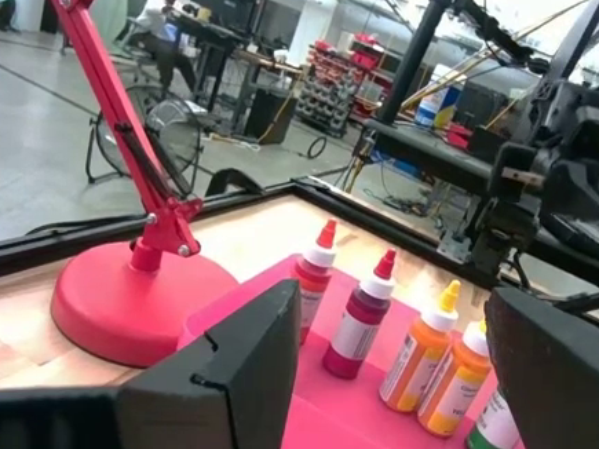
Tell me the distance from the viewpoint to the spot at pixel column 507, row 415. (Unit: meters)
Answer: Approximately 0.334 m.
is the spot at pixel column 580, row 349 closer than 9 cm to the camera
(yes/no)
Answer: Yes.
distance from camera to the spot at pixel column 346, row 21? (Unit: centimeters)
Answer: Approximately 421.1 cm.
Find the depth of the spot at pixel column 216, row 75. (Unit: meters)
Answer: Approximately 3.670 m.
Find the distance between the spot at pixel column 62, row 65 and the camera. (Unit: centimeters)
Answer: Approximately 442.7 cm.
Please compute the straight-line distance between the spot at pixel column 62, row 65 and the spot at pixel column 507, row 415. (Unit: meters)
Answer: Approximately 4.989 m.
